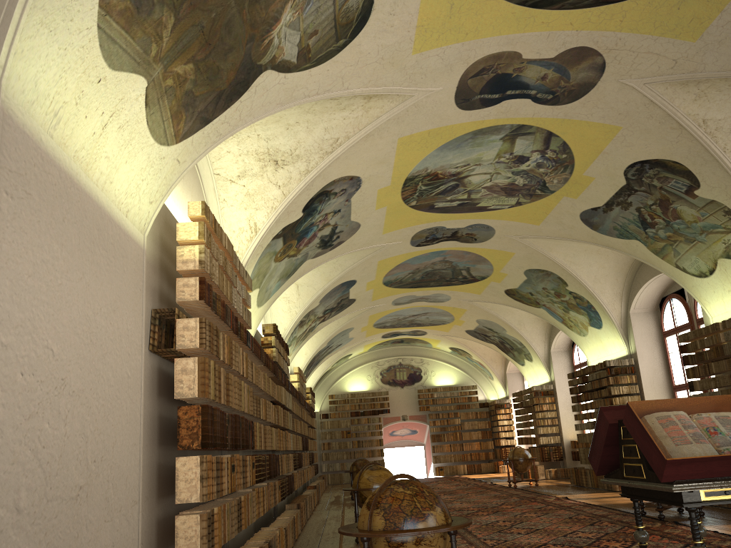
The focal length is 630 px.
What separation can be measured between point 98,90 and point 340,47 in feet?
12.4

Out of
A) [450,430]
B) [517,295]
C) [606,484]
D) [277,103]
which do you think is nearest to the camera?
[277,103]

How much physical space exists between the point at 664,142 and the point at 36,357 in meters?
11.4

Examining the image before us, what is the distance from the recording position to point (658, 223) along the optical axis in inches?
572

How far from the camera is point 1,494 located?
12.7 feet

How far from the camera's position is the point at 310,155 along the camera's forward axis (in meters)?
11.0

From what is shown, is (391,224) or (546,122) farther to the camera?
(391,224)

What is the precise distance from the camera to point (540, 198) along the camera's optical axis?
15375 millimetres

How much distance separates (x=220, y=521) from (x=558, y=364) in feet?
72.5

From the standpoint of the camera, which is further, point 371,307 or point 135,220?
point 371,307

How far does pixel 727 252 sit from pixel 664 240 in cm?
154

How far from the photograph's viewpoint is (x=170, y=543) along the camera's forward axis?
770 centimetres

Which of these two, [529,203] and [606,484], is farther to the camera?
[606,484]

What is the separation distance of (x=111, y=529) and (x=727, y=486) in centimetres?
547

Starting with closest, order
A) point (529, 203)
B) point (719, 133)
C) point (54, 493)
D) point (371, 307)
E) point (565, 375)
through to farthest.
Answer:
point (54, 493)
point (719, 133)
point (529, 203)
point (371, 307)
point (565, 375)

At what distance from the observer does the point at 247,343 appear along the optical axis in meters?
10.7

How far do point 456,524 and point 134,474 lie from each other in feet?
10.4

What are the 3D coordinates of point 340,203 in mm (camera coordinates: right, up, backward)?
(-534, 1748, -13336)

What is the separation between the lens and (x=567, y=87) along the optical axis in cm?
1085

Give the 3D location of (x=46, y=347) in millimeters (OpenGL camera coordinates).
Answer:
(-2304, -437, -4566)

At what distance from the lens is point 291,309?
19.1 m

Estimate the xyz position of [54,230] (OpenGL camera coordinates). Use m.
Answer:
(-2.37, 0.43, -4.82)

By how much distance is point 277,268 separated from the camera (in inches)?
545
